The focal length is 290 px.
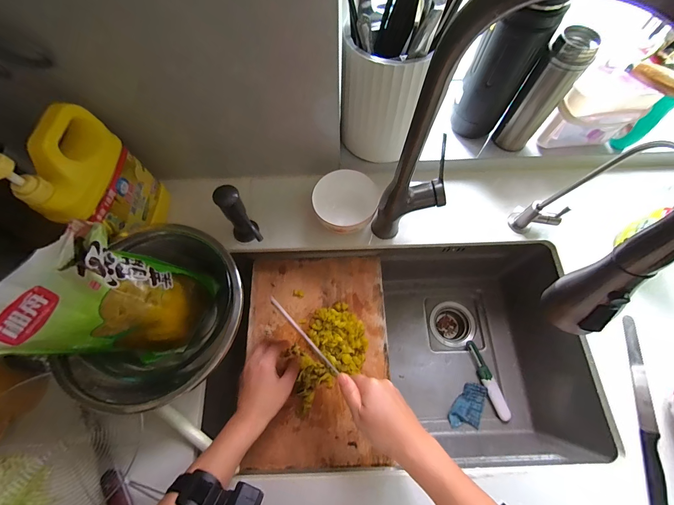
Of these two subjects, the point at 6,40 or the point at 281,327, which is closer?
the point at 6,40

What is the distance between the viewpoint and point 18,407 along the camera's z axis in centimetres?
43.8

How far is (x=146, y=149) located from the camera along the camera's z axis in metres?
0.52

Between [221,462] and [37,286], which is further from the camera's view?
[221,462]

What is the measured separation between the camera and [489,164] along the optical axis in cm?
59.2

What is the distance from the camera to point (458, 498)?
0.28m

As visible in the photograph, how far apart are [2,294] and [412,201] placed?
489mm

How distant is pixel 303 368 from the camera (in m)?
0.49

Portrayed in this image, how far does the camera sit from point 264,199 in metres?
0.59

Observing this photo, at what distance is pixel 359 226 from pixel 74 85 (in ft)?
1.47

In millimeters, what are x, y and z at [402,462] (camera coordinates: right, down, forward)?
(69, 223, 312)

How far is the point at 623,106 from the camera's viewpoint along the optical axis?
1.507 ft

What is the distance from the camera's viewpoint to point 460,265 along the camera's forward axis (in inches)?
27.90

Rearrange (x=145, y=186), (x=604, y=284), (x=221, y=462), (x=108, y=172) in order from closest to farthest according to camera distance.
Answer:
1. (x=604, y=284)
2. (x=221, y=462)
3. (x=108, y=172)
4. (x=145, y=186)

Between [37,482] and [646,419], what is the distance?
0.83 metres

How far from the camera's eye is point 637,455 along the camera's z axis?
40.4 centimetres

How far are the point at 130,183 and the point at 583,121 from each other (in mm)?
752

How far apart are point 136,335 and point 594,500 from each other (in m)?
0.69

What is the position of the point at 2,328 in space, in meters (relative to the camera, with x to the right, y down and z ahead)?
(-0.349, 0.079, 0.308)

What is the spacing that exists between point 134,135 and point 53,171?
16.8 centimetres

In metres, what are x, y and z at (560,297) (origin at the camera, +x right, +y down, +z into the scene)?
(0.212, 0.043, 0.279)

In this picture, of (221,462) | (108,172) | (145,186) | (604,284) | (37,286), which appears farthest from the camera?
(145,186)

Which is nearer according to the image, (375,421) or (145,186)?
(375,421)
